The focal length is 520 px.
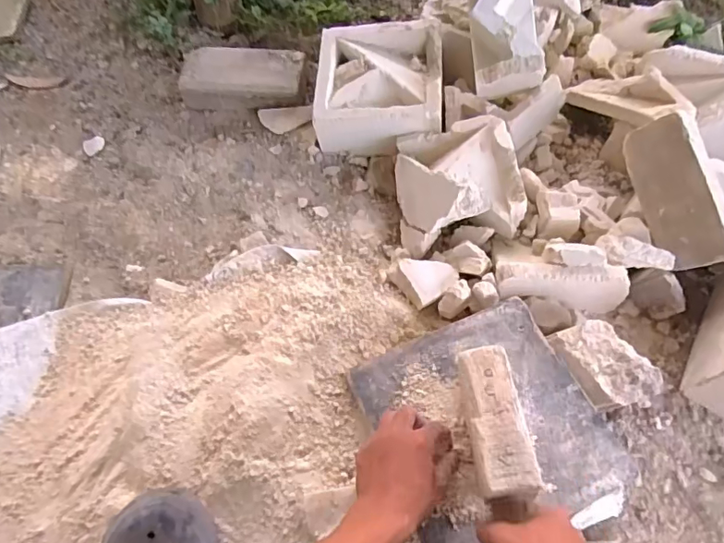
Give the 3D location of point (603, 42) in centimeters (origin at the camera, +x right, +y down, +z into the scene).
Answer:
(42.9, -40.8, 93.0)

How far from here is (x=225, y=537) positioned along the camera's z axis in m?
0.561

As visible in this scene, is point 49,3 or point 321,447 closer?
point 321,447

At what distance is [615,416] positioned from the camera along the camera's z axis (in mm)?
676

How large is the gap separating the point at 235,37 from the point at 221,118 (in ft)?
0.659

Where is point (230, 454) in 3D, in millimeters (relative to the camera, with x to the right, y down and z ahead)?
(-144, 201, 573)

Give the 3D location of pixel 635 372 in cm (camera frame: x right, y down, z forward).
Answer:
(31.8, 11.7, 60.8)

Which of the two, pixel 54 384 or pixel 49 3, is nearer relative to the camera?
pixel 54 384

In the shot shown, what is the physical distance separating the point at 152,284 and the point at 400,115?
1.443 feet

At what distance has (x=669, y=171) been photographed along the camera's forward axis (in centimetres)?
67.9

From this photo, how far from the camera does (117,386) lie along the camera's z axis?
0.630 meters

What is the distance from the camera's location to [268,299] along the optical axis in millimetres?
681

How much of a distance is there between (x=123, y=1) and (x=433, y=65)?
69.3 centimetres

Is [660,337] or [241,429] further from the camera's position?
[660,337]

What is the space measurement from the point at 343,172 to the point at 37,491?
0.596 meters

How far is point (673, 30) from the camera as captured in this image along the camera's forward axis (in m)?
0.936

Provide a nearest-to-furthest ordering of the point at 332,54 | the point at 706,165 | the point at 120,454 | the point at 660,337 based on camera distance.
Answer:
the point at 120,454 < the point at 706,165 < the point at 660,337 < the point at 332,54

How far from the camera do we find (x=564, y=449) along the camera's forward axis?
1.902 ft

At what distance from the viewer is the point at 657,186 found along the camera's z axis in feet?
2.291

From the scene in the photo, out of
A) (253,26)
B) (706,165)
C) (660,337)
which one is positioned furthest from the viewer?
(253,26)

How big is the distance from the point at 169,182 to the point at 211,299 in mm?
260

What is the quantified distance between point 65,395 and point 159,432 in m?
0.162

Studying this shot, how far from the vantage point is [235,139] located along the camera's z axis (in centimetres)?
90.2
